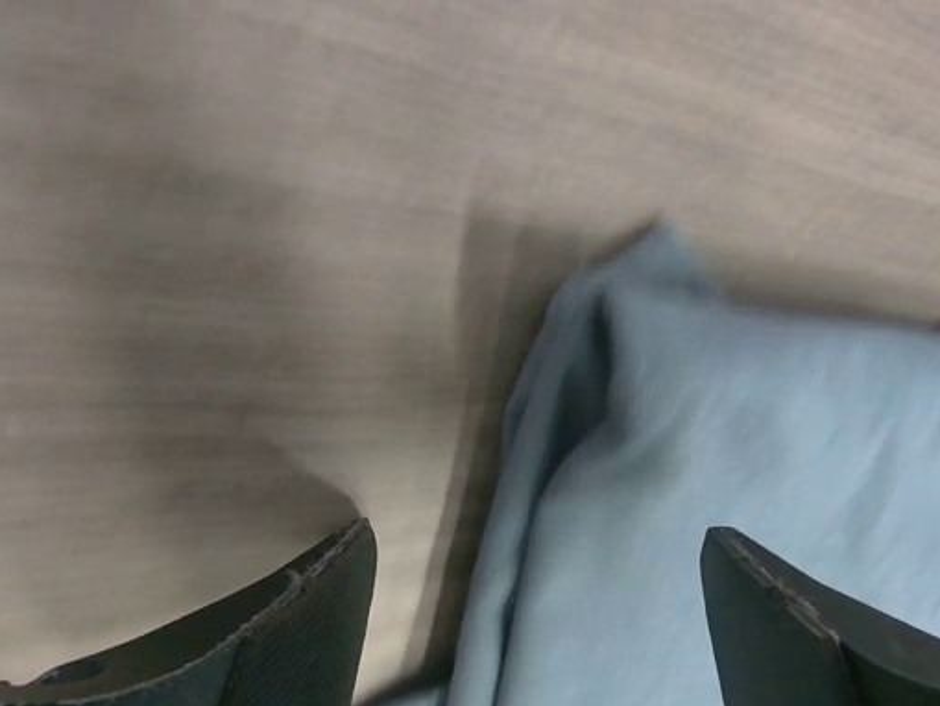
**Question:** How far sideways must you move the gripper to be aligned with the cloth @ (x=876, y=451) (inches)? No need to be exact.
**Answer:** Around 3 inches to the right.

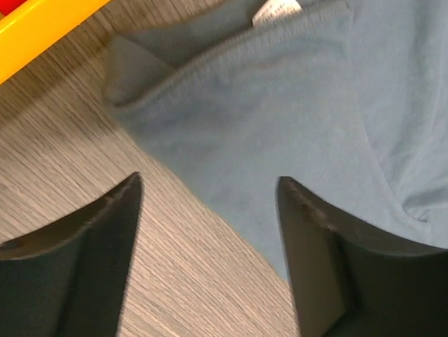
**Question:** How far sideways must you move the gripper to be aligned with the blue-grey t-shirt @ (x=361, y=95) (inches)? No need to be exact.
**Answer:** Around 4 inches to the right.

